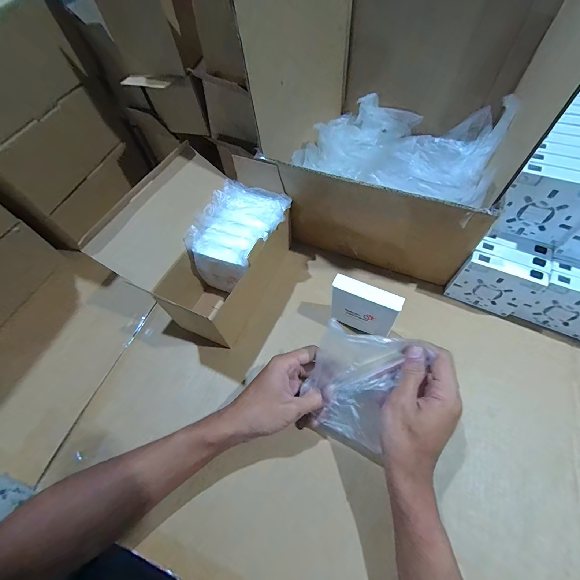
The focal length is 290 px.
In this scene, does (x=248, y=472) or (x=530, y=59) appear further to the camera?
(x=530, y=59)

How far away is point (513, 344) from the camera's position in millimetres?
388

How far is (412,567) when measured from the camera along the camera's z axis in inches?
9.41

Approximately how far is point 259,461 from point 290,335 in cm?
16.3

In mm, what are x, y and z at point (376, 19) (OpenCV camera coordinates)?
(136, -425, 450)

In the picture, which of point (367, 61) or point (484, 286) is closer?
point (484, 286)

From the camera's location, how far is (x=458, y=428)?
1.126 feet

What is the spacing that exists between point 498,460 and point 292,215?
0.41 meters

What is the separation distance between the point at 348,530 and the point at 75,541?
0.866 ft

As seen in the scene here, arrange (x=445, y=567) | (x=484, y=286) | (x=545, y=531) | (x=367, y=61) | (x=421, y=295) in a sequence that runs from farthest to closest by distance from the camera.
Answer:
1. (x=367, y=61)
2. (x=421, y=295)
3. (x=484, y=286)
4. (x=545, y=531)
5. (x=445, y=567)

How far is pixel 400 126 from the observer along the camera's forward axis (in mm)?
528

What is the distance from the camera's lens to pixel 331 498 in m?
0.32

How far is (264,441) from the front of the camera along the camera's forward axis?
1.134 ft

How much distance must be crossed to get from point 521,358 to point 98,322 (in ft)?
1.97

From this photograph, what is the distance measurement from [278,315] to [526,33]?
0.53m

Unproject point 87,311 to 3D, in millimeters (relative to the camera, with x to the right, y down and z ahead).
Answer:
(-313, 34, 443)

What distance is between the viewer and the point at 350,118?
0.55m

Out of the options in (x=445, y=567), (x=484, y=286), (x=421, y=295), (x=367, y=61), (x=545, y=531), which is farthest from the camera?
(x=367, y=61)

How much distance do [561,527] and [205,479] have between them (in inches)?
14.89

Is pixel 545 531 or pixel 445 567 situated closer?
pixel 445 567

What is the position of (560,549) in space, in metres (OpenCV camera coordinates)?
(0.269, 0.258, 0.286)

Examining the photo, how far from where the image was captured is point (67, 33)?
1.292 feet

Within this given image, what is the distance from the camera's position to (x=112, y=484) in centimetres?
27.9
